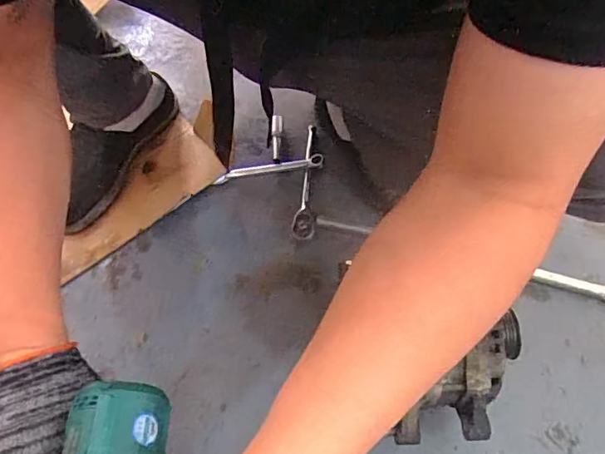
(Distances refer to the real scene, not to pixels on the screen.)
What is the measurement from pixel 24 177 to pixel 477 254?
1.047ft

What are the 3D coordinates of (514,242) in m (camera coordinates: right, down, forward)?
(0.117, 0.009, 0.275)

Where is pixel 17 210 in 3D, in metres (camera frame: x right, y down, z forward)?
(-0.207, -0.012, 0.362)

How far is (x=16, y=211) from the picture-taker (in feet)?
1.187

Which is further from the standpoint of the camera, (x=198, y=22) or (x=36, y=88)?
(x=198, y=22)

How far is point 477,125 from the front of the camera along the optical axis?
27.4 cm

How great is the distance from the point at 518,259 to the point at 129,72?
0.535 metres

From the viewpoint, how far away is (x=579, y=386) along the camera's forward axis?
569 mm

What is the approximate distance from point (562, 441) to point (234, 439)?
0.356 m

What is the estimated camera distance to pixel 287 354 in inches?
23.04

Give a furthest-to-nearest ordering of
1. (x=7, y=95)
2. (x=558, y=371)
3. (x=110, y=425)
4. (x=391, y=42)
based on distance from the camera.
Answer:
(x=558, y=371) → (x=391, y=42) → (x=7, y=95) → (x=110, y=425)

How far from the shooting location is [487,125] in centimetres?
26.8

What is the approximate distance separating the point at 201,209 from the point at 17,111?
1.088 feet

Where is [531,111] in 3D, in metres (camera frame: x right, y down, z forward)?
(0.115, -0.058, 0.250)

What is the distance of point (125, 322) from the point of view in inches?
23.77

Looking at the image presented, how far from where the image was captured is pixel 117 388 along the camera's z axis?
1.019 feet

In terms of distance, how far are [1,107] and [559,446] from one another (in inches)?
24.40

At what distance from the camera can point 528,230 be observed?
27.6cm

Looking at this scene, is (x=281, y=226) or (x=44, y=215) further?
(x=281, y=226)

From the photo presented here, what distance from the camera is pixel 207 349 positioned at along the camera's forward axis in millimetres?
590

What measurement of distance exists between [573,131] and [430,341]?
131 millimetres

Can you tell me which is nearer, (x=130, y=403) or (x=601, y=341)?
(x=130, y=403)

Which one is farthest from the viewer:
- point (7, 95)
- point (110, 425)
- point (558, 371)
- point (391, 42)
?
point (558, 371)
